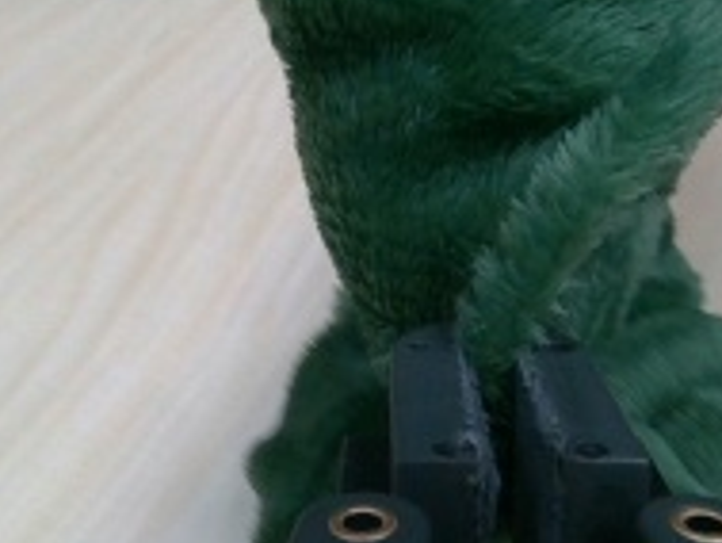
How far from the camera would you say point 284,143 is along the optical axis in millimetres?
335

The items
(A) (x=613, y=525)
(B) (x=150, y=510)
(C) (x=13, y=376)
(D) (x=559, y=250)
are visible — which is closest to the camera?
(A) (x=613, y=525)

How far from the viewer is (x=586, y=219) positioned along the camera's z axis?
3.60 inches

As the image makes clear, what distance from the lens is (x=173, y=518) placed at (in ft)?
0.724

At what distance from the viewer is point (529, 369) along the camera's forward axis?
0.091m

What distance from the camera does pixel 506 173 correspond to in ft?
0.318

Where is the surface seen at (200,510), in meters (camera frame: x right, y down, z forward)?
(-0.043, 0.064, 0.221)

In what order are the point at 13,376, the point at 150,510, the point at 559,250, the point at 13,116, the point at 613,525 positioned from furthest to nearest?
the point at 13,116
the point at 13,376
the point at 150,510
the point at 559,250
the point at 613,525

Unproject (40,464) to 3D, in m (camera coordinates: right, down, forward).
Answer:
(-0.091, 0.055, 0.236)

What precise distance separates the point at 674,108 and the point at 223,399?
18.3 cm

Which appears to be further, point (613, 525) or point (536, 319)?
point (536, 319)

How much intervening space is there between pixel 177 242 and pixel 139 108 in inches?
3.50

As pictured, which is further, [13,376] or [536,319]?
[13,376]

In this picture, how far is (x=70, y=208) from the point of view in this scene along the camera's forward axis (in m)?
0.317

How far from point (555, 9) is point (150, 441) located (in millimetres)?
185

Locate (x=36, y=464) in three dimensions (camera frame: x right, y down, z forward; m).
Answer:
(-0.092, 0.055, 0.236)

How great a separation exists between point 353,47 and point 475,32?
0.015 meters

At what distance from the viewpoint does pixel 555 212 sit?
9.2 cm

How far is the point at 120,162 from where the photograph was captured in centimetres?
33.5

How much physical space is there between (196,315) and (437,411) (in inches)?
7.81

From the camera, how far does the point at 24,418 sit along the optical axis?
24.8 centimetres

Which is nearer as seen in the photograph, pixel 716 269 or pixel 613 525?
pixel 613 525

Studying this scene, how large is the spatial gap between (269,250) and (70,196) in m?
0.085
